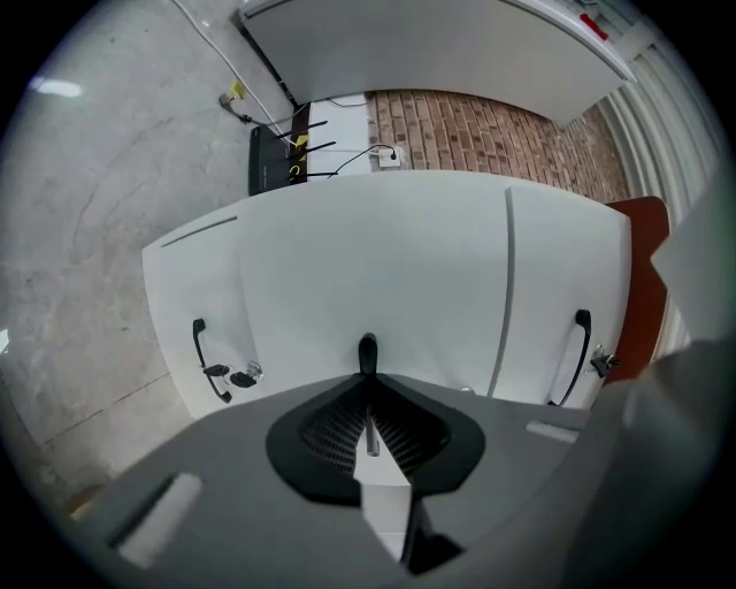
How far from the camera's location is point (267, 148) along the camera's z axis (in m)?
0.45

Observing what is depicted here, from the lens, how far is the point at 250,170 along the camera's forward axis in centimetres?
43.6

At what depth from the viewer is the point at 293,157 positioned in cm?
63.8

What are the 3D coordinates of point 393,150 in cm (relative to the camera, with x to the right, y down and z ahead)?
(11.5, -67.3, 67.2)

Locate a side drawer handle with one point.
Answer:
[199, 328]

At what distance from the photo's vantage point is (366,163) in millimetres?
694

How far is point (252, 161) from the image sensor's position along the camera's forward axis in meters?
0.43

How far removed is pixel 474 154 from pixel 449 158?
14.0 cm

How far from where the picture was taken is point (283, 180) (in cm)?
58.6

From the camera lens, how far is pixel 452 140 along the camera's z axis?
0.63 meters

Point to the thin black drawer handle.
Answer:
[368,349]

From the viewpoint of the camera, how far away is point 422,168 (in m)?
0.68

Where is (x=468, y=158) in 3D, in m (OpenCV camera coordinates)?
(0.475, -0.648, 0.636)
